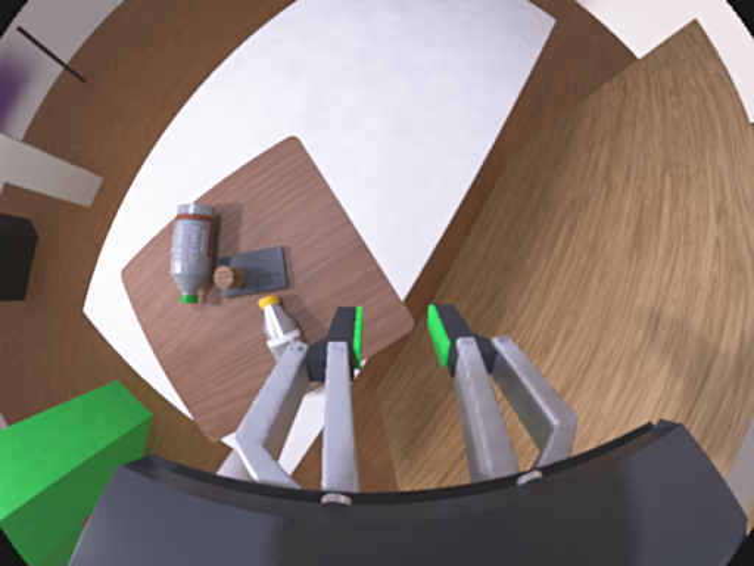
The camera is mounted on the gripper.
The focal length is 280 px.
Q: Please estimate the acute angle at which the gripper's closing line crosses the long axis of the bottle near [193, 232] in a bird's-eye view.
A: About 86 degrees
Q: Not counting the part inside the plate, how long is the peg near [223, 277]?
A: About 4.5 cm
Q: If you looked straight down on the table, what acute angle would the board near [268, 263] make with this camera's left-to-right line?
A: About 9 degrees
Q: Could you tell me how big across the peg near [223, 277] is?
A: About 3.2 cm
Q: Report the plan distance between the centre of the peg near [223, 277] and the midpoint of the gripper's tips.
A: About 21.0 cm
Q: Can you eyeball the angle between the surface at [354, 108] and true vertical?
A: About 90 degrees
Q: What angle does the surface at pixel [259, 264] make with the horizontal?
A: About 0 degrees
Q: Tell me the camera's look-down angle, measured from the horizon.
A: About 85 degrees
